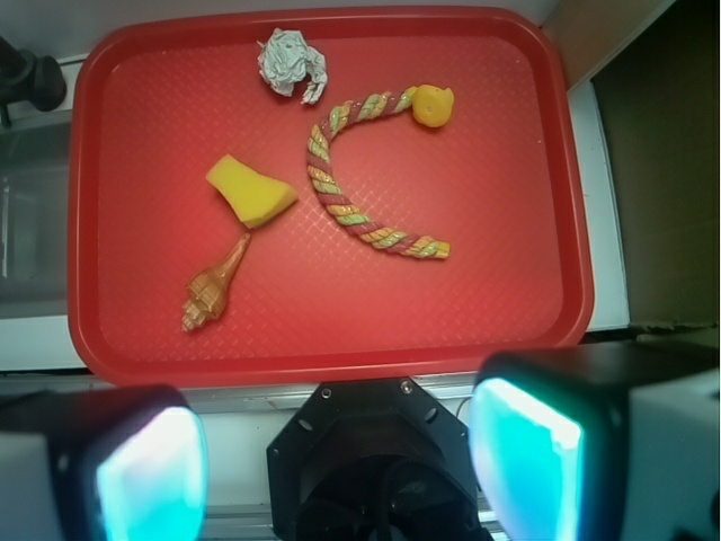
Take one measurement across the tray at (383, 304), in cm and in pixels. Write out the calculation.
True span ≈ 41.3 cm
Edges: (70, 210), (579, 180)
Span in the image = √((579 - 70)² + (210 - 180)²) = 510 px
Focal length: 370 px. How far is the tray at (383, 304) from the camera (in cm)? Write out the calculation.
Depth = focal length × true span / span in the image = 370 × 41.3 / 510 = 30.0 cm
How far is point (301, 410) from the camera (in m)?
0.28
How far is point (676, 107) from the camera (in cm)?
23.8
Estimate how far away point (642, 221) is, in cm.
28.4
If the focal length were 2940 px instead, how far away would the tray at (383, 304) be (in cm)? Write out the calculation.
Depth = focal length × true span / span in the image = 2940 × 41.3 / 510 = 238.1 cm
